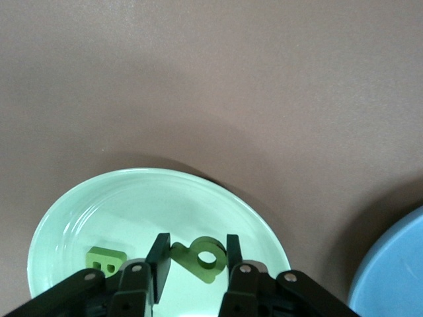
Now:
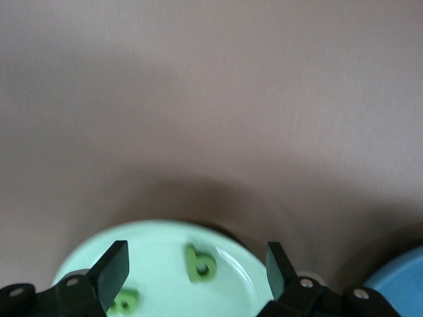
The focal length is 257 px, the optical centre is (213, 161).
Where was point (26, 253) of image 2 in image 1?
[3, 210]
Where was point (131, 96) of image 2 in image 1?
[110, 25]
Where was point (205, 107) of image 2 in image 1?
[192, 35]
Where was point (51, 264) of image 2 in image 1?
[31, 221]
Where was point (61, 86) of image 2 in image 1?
[31, 14]
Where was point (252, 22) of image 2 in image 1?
out of view
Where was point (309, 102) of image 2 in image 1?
[311, 26]
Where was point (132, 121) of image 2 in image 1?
[111, 54]
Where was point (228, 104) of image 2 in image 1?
[218, 31]
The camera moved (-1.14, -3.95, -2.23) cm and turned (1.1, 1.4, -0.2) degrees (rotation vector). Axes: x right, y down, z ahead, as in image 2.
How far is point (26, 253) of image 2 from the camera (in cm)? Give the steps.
In image 1: (3, 210)
Lens distortion: small
Without the rotation = (3, 210) rotated by (-1.1, -1.4, 0.2) degrees = (-9, 215)
Parallax in y = 215 - 253 = -38 px
Pixels from centre = 215 - 161 = 54 px
Depth = (focal length * move down - pixels from centre * move ahead) / parallax = (257 * (-3.95) - 54 * (-2.23)) / (-38) = (-1015.15 - (-120.42)) / (-38) = -894.73 / (-38) = 23.5 cm
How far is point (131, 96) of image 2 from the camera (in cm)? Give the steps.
In image 1: (110, 25)
Lens distortion: small
Without the rotation = (110, 25) rotated by (-1.1, -1.4, 0.2) degrees = (104, 30)
Parallax in y = 30 - 96 = -66 px
Pixels from centre = 30 - 161 = -131 px
Depth = (focal length * move down - pixels from centre * move ahead) / parallax = (257 * (-3.95) - (-131) * (-2.23)) / (-66) = (-1015.15 - 292.13) / (-66) = -1307.28 / (-66) = 19.8 cm
